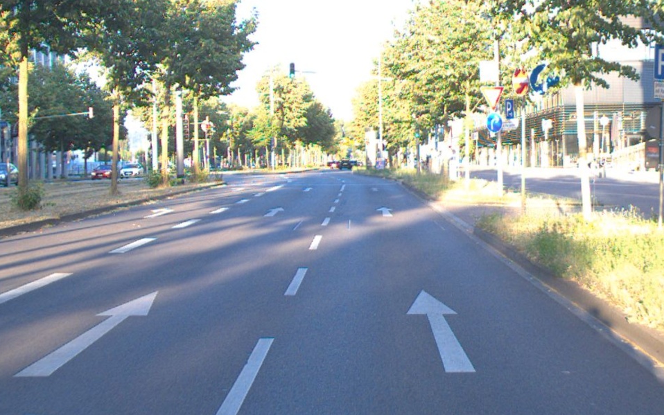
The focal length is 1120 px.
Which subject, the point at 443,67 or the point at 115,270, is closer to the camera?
the point at 115,270

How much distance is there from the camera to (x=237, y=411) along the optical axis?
22.8 ft

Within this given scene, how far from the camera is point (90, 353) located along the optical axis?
9096 mm

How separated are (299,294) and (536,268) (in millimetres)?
3642

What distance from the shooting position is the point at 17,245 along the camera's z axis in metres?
20.3

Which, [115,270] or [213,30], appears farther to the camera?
[213,30]

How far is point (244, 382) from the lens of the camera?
7.69m

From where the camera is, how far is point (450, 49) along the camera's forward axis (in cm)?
3902

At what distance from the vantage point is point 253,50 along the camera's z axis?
49741 mm

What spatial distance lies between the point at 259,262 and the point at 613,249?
520cm

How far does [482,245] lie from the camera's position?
754 inches

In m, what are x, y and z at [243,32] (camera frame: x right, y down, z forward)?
(-3.94, -7.48, 50.53)

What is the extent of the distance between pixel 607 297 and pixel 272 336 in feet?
11.0

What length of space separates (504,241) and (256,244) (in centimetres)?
446

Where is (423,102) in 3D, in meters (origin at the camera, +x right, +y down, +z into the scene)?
(4.77, -5.22, 57.80)

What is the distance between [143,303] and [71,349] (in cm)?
291

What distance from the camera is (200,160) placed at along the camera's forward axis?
2296 inches

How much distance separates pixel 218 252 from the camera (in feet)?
59.4

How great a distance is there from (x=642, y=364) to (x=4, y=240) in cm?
1540

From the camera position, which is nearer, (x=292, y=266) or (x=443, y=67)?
(x=292, y=266)

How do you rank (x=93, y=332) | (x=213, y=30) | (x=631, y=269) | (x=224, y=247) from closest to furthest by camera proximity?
(x=93, y=332) < (x=631, y=269) < (x=224, y=247) < (x=213, y=30)

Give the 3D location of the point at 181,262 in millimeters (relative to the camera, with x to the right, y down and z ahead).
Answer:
(-2143, 750, 16365)

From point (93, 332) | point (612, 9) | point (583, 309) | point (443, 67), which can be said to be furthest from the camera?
point (443, 67)
